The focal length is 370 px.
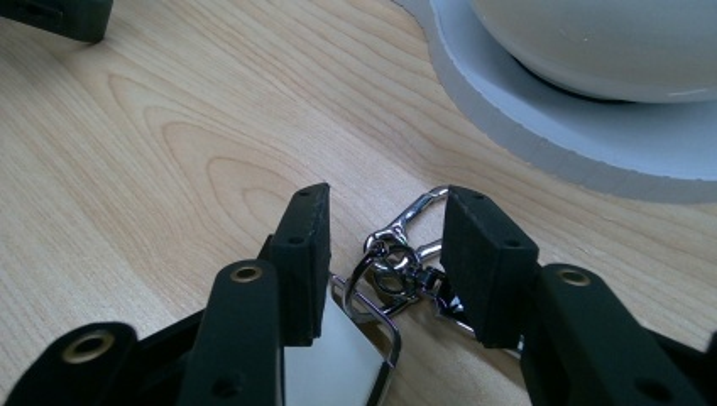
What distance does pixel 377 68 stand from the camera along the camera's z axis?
16.8 cm

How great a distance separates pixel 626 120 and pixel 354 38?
0.12 meters

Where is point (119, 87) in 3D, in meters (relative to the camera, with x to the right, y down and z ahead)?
(-0.109, -0.053, 0.167)

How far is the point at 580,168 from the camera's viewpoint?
131 mm

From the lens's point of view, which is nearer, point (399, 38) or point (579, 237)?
point (579, 237)

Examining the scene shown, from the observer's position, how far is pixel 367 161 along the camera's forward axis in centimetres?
14.4

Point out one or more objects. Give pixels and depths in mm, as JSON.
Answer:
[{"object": "white tag", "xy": [333, 356], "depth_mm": 101}]

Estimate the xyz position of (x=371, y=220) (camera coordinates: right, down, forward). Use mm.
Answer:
(5, 6, 132)

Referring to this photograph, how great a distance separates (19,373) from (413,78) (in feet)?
0.57

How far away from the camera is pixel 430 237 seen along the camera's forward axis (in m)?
0.13

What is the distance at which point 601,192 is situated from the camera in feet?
0.44

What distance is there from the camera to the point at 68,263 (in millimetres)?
127

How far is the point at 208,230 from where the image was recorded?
0.431 ft

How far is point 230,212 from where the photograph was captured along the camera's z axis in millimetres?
135

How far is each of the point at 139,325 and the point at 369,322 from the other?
0.07 m

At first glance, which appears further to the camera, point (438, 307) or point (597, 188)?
point (597, 188)

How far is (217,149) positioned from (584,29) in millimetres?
130

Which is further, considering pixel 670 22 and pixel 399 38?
pixel 399 38
